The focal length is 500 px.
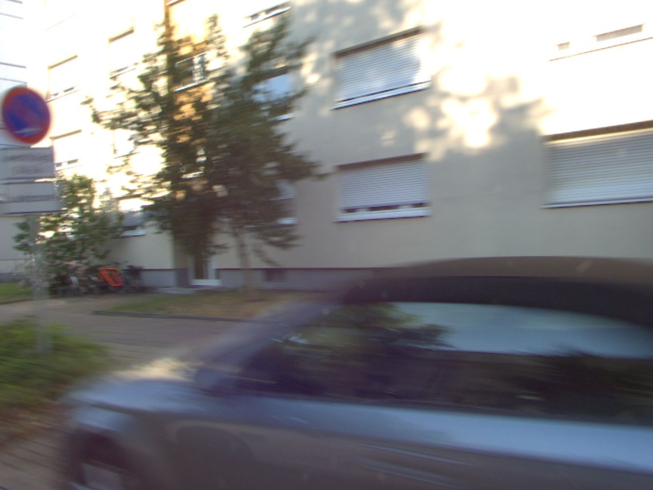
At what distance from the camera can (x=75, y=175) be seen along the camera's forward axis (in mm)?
17400

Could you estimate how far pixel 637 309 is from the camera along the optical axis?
1.50 meters

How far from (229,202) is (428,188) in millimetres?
4483

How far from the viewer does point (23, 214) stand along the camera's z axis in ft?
16.8

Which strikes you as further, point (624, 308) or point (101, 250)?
point (101, 250)

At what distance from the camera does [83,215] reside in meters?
19.7

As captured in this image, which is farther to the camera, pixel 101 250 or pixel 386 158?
pixel 101 250

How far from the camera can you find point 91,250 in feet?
58.0

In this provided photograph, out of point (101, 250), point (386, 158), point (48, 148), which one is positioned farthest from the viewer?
point (101, 250)

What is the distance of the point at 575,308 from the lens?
157 cm

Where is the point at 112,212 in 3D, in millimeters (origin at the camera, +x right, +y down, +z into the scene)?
(-7905, -1156, 18356)

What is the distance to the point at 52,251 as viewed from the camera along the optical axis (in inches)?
642

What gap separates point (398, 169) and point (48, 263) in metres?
11.5

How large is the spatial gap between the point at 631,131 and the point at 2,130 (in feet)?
32.9

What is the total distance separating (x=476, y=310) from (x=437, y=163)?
10.1 meters

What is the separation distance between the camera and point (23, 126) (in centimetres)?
509

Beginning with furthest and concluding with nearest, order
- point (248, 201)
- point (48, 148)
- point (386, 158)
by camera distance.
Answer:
1. point (386, 158)
2. point (248, 201)
3. point (48, 148)

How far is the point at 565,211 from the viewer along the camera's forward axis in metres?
10.0

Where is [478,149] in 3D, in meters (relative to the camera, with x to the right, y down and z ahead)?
(3.22, -1.95, 10.93)

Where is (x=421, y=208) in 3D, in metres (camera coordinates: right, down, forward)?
(2.21, -0.81, 11.90)

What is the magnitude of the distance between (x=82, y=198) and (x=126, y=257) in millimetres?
2560

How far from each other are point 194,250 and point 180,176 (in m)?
1.79

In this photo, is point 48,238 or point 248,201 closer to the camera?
point 248,201
